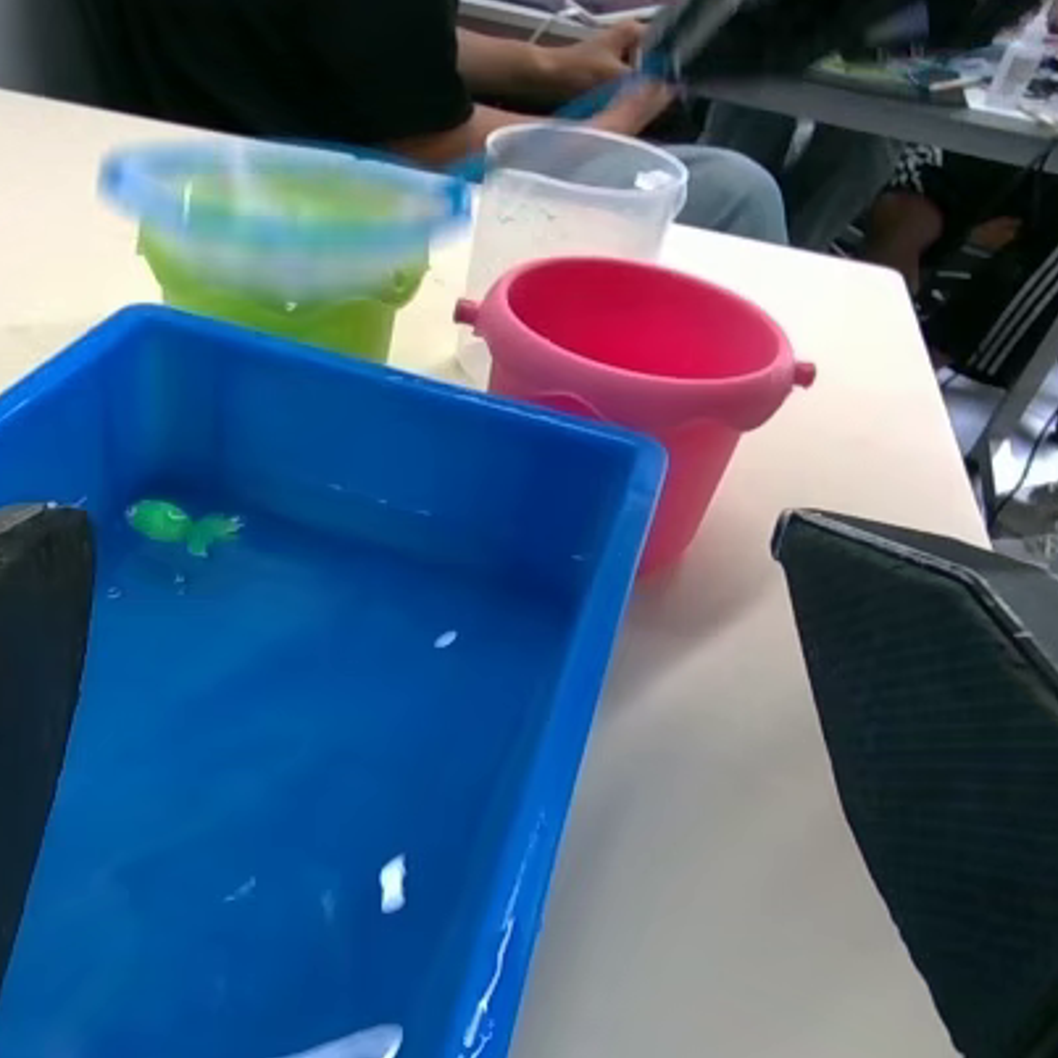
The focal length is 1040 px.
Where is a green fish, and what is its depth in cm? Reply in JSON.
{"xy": [156, 517], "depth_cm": 35.9}
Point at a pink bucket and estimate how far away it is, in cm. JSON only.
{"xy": [640, 346], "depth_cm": 40.2}
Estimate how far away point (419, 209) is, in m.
0.416
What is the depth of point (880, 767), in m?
0.081
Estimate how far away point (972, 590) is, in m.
0.071
